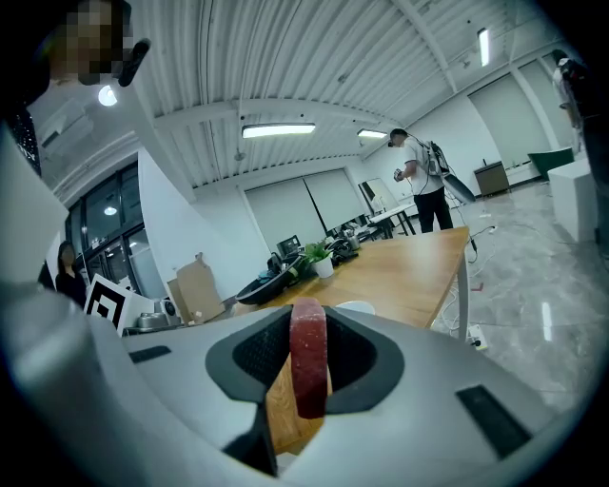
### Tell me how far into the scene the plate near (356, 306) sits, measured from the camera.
0.37 m

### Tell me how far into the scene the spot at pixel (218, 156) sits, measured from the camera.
2.19 m

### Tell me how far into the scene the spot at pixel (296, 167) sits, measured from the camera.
3.73 m

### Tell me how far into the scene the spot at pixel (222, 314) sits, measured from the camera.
2.41 m

